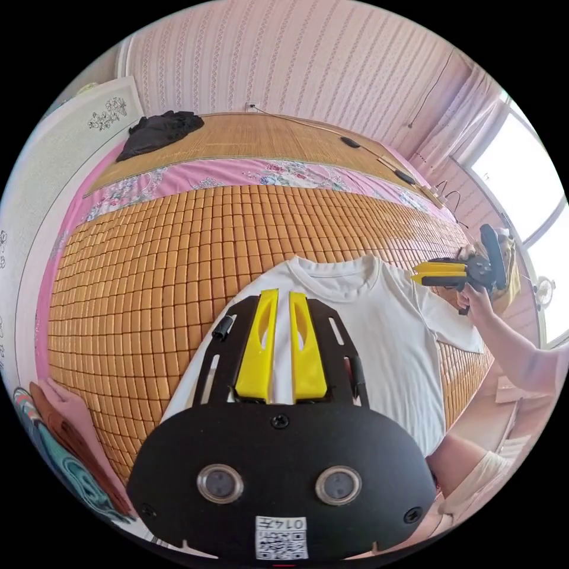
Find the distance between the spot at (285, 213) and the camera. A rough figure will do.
Approx. 423 millimeters.
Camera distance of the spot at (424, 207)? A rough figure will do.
Approx. 723 millimeters.
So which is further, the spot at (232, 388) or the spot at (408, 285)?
The spot at (408, 285).
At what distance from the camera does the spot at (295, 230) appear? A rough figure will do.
Approx. 404 millimeters.
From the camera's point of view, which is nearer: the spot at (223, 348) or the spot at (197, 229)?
The spot at (223, 348).
